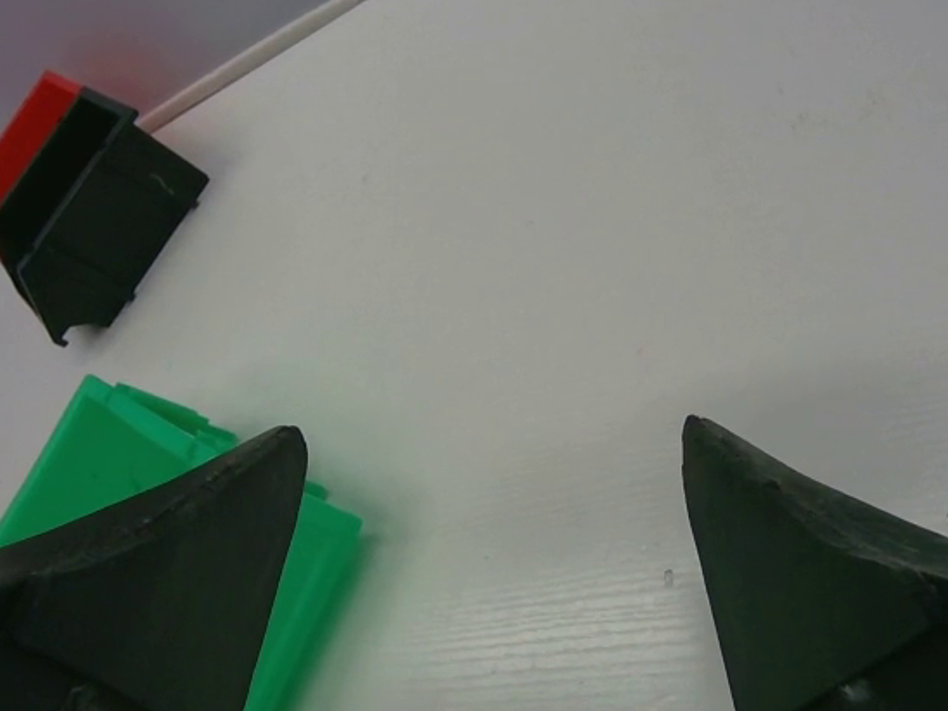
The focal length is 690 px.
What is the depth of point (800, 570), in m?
0.088
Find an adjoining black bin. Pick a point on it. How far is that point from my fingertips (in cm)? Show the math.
Where the fingertips would meet: at (491, 437), depth ~ 14.9 cm
Adjoining black bin: at (87, 218), depth ~ 48.9 cm
Forward = object depth - fingertip depth = 48.9 - 14.9 = 34.0 cm
Right of the fingertips ~ -30.4 cm
Down from the fingertips ~ -11.3 cm
Straight-line distance = sqrt(forward**2 + right**2 + down**2) = sqrt(34.0**2 + (-30.4)**2 + (-11.3)**2) = 47.0 cm
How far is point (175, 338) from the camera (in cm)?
48.1
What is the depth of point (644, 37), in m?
0.359
